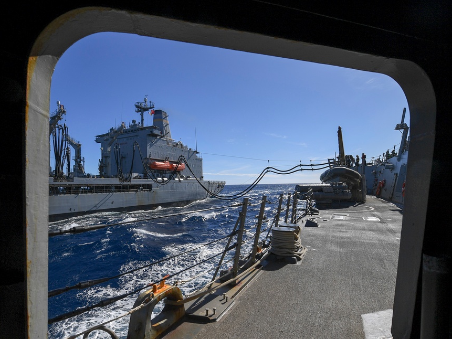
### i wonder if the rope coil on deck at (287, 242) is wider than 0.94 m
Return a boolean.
False

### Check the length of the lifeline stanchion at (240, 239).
around 1.11 m

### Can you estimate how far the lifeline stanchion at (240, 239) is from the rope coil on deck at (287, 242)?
Just about 1.06 m.

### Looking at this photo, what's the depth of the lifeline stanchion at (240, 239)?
Roughly 3.59 m from the viewpoint.

